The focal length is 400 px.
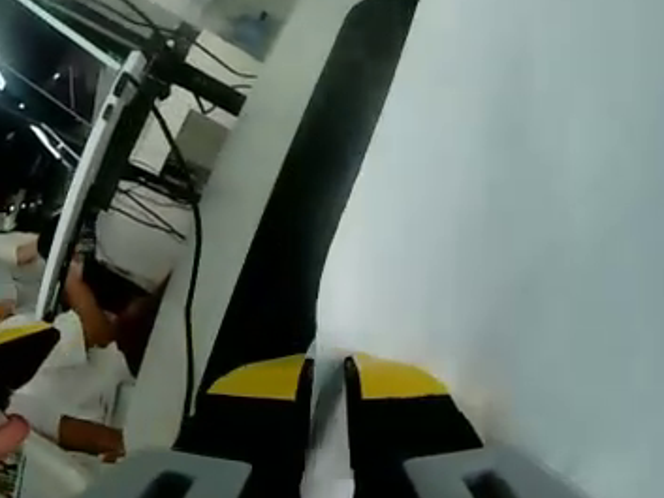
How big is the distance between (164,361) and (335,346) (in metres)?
0.22

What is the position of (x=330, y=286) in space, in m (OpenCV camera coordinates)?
(-0.001, 0.016, 0.166)

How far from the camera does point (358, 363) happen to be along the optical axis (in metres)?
0.11

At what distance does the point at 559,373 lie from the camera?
79mm

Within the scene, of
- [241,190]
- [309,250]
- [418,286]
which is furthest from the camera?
[241,190]

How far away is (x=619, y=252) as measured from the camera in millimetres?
76

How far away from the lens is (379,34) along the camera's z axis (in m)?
0.22

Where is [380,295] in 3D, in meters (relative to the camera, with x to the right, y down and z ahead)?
(0.017, 0.017, 0.140)

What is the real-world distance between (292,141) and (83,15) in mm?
245

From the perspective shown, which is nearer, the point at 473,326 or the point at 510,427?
the point at 510,427

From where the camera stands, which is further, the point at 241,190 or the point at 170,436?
the point at 241,190

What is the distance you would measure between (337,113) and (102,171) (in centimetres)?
25.2

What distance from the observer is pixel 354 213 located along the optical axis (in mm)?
171

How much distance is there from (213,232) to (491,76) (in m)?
0.25

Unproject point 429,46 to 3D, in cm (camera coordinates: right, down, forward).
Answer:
(4.8, -9.6, 16.9)

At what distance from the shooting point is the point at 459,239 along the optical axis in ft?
0.39

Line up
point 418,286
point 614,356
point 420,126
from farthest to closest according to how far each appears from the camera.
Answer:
1. point 420,126
2. point 418,286
3. point 614,356

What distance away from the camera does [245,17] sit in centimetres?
324.4

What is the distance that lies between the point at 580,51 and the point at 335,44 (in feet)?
0.67

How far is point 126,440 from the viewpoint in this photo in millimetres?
336

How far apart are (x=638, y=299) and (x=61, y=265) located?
39.5cm

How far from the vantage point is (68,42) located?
26.6 cm

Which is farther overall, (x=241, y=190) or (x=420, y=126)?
(x=241, y=190)
